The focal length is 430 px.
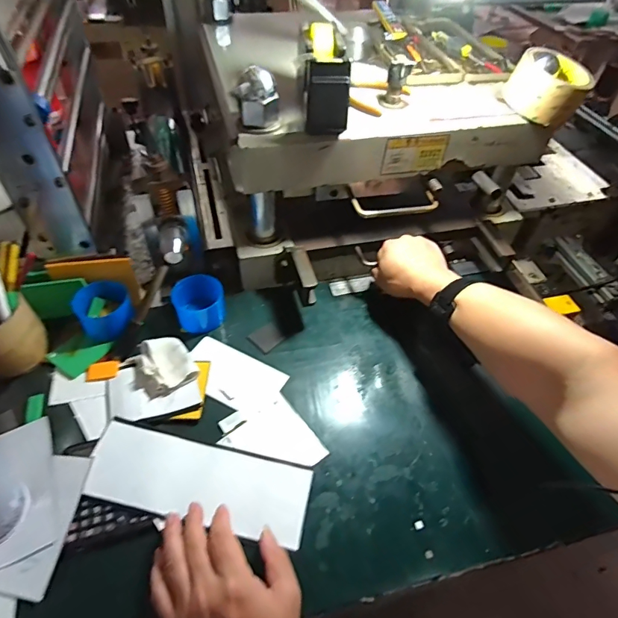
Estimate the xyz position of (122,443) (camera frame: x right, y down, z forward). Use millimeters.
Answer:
(-203, 147, 473)

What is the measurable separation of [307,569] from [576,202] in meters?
0.685

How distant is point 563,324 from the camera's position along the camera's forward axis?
0.381 m

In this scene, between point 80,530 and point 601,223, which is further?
point 601,223

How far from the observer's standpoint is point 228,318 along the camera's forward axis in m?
0.607

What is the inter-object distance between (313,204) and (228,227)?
0.414 feet

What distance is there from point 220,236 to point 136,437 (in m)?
0.290

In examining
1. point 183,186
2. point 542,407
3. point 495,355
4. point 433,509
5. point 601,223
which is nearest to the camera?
point 542,407

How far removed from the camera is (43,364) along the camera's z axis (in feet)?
1.768

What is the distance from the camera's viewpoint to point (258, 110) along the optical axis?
1.584 ft

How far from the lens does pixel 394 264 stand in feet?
1.852

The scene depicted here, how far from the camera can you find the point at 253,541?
1.366 feet

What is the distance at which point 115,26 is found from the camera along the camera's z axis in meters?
2.145

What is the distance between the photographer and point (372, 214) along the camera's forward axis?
0.576 m

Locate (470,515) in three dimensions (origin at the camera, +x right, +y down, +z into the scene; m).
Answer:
(0.169, 0.215, 0.454)

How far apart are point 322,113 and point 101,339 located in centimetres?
38.8

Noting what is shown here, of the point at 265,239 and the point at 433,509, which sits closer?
the point at 433,509

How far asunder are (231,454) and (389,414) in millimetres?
190

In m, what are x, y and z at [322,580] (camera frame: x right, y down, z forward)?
(0.012, 0.256, 0.410)

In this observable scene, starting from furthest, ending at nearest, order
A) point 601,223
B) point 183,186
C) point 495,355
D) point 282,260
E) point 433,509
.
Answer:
1. point 601,223
2. point 282,260
3. point 183,186
4. point 433,509
5. point 495,355

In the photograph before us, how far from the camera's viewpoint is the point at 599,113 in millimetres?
836

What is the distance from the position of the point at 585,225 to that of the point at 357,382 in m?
0.523

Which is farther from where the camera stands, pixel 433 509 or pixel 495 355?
pixel 433 509
